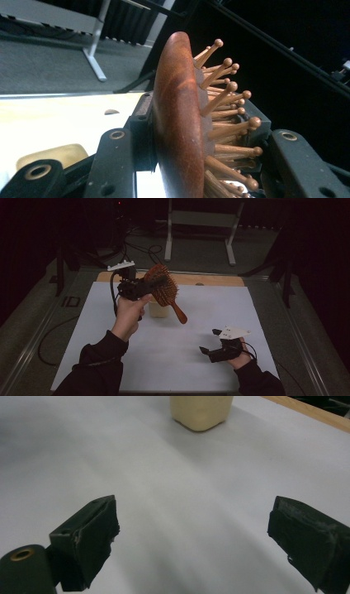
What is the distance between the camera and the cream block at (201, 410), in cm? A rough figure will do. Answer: 26 centimetres
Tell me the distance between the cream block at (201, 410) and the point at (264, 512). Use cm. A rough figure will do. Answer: 17 centimetres
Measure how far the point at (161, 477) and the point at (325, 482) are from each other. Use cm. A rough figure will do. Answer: 21 centimetres
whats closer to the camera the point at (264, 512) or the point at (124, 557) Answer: the point at (124, 557)
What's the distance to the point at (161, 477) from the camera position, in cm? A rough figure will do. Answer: 23 centimetres
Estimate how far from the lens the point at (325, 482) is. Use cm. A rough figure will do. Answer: 23 centimetres
